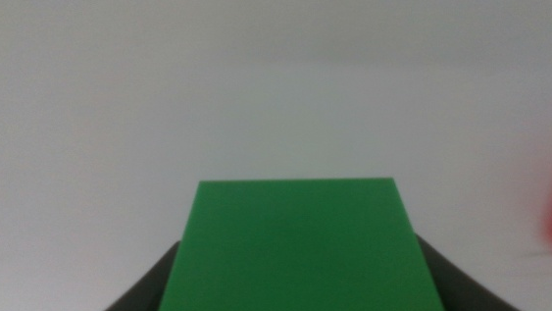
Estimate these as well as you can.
Question: depth from camera for the green cube located at x=306, y=262
Options: 9.4 cm | 2.9 cm | 4.3 cm | 6.4 cm
Answer: 9.4 cm

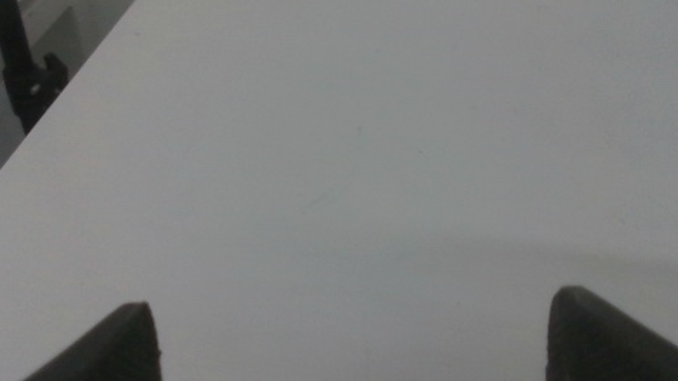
Question: depth from camera for the spot at x=210, y=241
Options: 8.3 cm | 29.7 cm | 12.7 cm | 19.4 cm
Answer: 29.7 cm

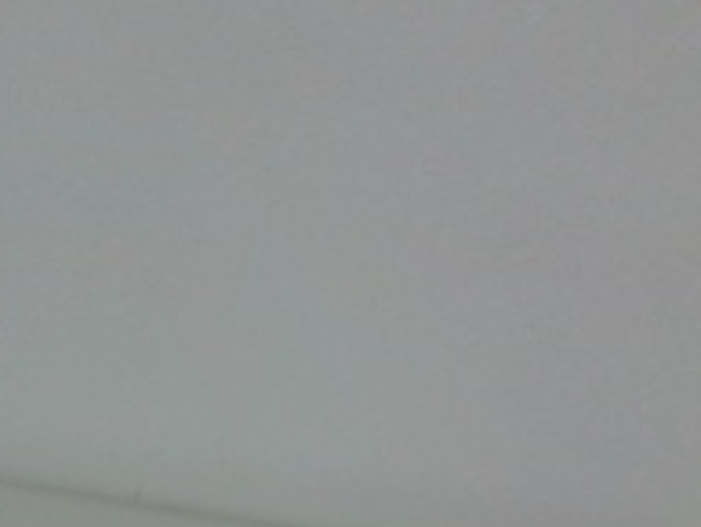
Question: depth from camera for the spot at x=219, y=96
Options: 58.4 cm | 111.7 cm | 213.7 cm | 408.9 cm
Answer: 58.4 cm

